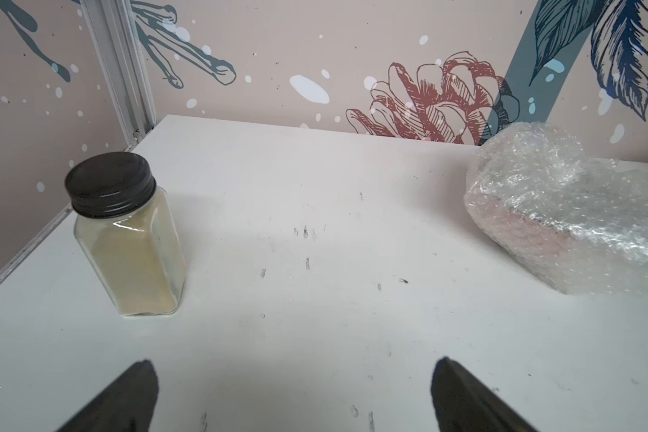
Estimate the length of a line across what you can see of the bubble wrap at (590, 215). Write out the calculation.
Real size ≈ 12.8 cm
Opposite edges: (556, 288), (616, 162)
Size in the image = √((616 - 556)² + (288 - 162)²) = 140 px
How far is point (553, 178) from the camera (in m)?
0.247
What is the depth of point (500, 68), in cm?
40.7
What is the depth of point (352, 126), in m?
0.464
